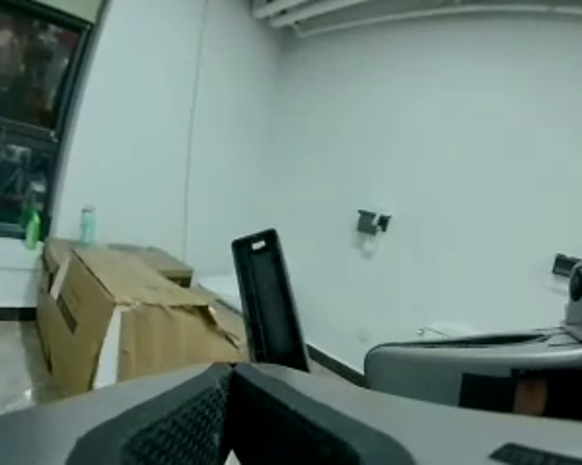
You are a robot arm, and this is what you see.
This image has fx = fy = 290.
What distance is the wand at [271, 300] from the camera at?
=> Approx. 0.23 metres.
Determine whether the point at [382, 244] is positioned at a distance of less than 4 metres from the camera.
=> Yes.
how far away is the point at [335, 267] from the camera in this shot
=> Approx. 1.98 metres.
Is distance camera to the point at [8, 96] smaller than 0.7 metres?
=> No.
